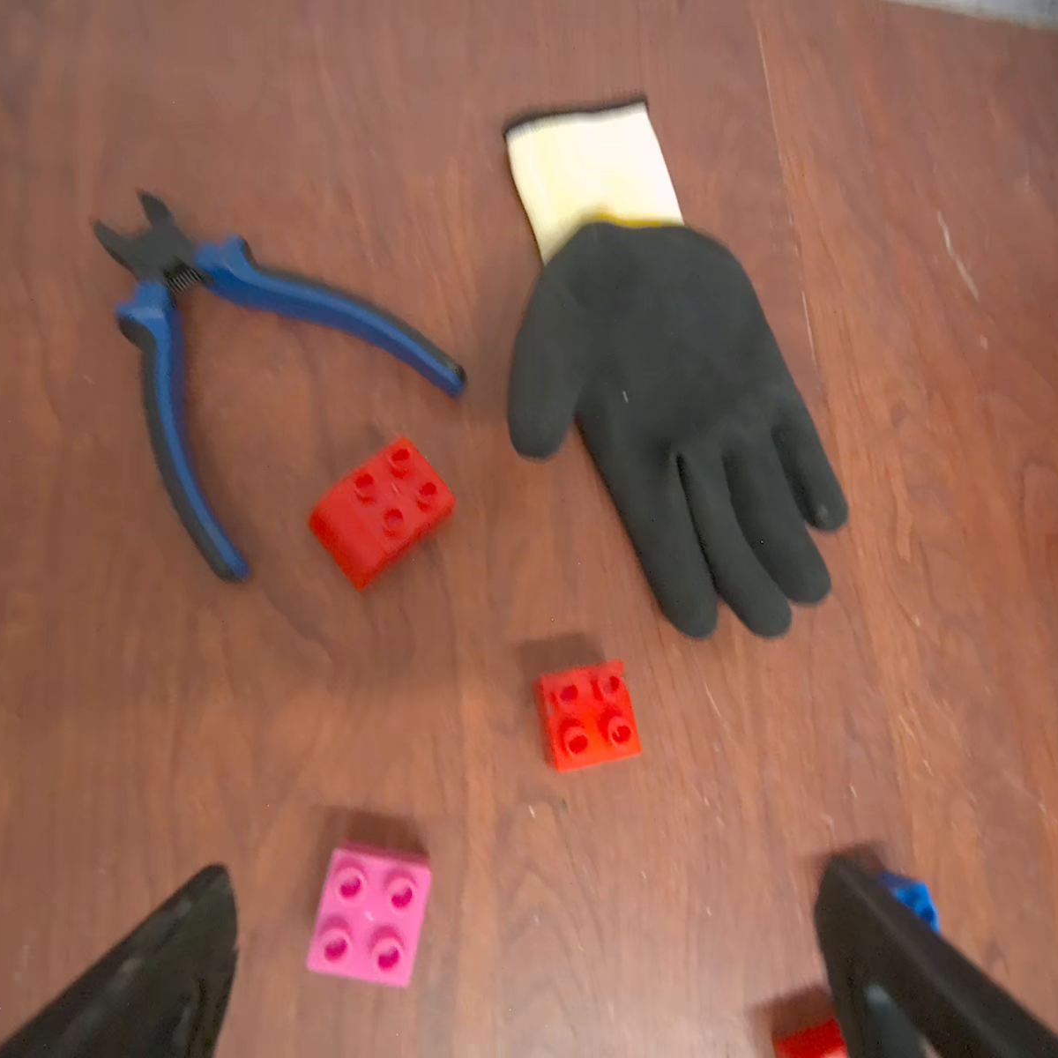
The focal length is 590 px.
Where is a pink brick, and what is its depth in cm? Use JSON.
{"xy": [376, 887], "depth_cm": 18.7}
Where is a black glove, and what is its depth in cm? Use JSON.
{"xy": [646, 350], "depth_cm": 24.8}
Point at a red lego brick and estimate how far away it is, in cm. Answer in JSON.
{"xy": [388, 504], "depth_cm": 22.0}
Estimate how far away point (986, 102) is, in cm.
37.4
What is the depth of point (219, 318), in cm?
24.5
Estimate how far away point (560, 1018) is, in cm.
20.6
